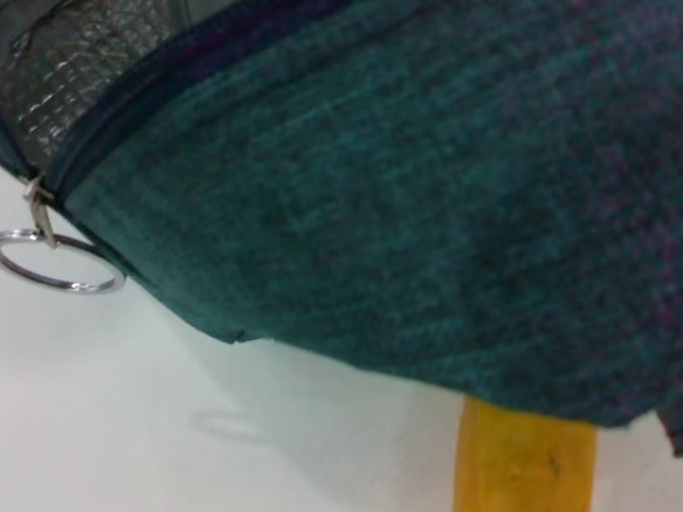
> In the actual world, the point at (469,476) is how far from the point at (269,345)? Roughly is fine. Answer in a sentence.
In the real scene, the point at (469,476) and the point at (269,345) are separated by 3 inches, point to point.
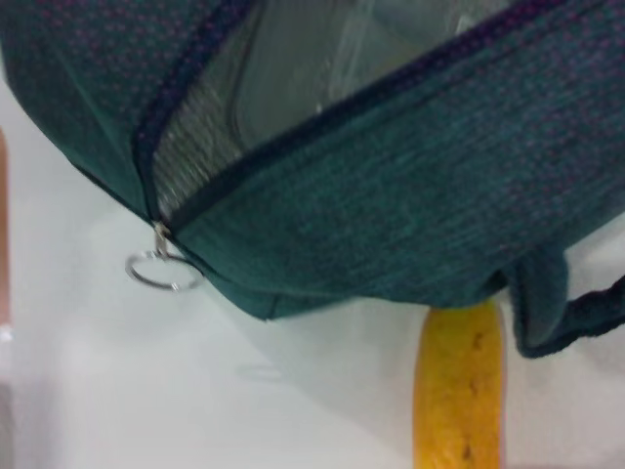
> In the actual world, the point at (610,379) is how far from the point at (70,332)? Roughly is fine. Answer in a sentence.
In the real scene, the point at (610,379) and the point at (70,332) are separated by 10 inches, point to point.
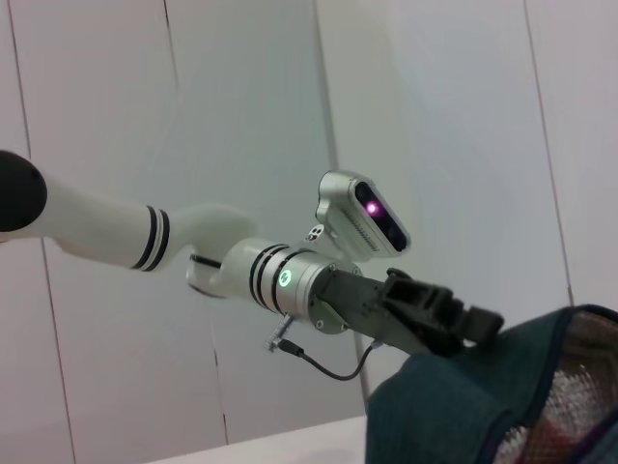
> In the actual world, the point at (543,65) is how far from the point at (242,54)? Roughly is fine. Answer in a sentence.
In the real scene, the point at (543,65) and the point at (242,54) are separated by 40 inches, point to point.
